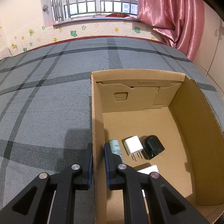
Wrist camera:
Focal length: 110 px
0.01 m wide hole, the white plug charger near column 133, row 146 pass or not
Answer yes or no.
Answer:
No.
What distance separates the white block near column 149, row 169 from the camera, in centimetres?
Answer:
Estimated at 15.3 cm.
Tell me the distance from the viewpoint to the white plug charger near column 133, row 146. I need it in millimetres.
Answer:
Approximately 181 mm.
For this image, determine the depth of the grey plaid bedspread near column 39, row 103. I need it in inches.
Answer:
Approximately 11.9 in.
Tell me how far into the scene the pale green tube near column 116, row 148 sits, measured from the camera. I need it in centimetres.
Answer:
About 18.7 cm.
